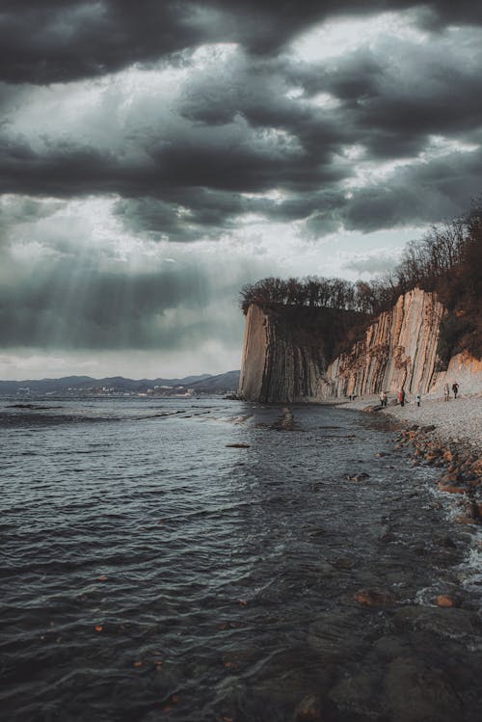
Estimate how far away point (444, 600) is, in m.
5.312
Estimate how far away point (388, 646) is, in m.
4.473
